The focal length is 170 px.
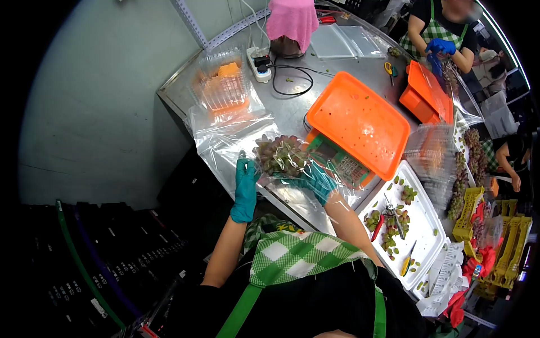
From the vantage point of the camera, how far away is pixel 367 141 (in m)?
0.44

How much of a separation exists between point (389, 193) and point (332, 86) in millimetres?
403

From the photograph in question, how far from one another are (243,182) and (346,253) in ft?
0.83

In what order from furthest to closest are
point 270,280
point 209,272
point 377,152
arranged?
point 377,152, point 209,272, point 270,280

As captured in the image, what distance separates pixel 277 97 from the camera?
56.1 cm

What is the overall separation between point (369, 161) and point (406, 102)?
401mm

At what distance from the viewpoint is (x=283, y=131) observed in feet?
1.78

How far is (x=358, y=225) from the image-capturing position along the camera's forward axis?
34.7 cm

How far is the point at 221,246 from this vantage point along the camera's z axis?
341 mm

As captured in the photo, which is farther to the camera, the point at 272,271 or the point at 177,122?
the point at 177,122

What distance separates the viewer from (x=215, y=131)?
510 millimetres

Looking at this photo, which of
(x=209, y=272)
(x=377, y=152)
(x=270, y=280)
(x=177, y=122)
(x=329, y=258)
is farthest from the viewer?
(x=177, y=122)

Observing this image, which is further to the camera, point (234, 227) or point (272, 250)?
point (234, 227)

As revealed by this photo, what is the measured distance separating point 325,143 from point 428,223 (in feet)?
1.97

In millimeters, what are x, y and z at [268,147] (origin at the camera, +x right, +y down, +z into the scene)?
(-31, -62, 413)

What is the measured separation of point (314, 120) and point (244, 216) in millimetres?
288

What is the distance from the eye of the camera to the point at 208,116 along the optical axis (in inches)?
21.57

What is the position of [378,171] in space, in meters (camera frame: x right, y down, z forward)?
(0.267, -0.005, 0.425)

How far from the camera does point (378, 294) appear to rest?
0.15 metres

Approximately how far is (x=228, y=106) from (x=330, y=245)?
1.630ft

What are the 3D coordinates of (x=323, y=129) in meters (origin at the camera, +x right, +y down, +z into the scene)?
(0.108, -0.113, 0.425)

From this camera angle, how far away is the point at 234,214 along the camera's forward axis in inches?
14.10

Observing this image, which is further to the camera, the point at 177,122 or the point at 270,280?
the point at 177,122
